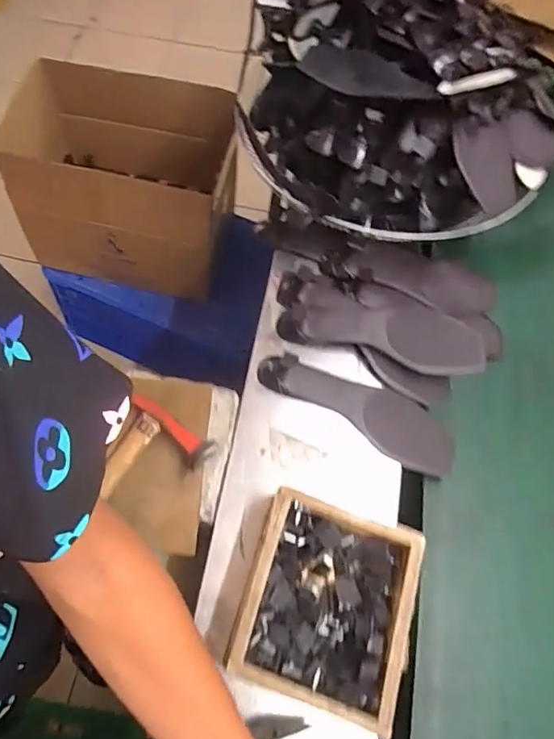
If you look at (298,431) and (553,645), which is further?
(553,645)

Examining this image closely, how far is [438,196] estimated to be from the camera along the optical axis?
0.694 metres

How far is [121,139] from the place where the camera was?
47.22 inches

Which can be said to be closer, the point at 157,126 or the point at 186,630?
the point at 186,630

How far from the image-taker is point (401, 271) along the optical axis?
2.433ft

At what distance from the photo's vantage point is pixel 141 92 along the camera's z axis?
3.583 feet

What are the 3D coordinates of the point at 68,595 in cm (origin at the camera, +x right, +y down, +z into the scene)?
(-13.9, 14.9, 32.6)

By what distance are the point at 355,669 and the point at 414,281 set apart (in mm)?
477

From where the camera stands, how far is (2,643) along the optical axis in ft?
1.312

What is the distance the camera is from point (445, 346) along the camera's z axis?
2.140 feet

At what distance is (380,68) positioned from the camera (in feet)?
2.107

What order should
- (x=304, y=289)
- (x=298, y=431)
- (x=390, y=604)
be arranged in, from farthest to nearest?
(x=304, y=289)
(x=298, y=431)
(x=390, y=604)

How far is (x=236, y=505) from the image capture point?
590mm

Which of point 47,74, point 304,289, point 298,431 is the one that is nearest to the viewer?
point 298,431

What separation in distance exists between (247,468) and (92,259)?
77.8cm

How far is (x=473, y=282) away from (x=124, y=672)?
0.621 metres

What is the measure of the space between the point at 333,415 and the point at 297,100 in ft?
1.465

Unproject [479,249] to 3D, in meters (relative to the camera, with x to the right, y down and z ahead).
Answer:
(0.301, -0.186, 0.857)

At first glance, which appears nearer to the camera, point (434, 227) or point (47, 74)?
point (434, 227)

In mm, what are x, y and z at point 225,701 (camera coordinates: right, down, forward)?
(-39, 229, 362)

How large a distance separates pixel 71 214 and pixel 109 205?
99mm

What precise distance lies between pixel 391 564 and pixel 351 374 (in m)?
0.221

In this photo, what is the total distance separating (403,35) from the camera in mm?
656
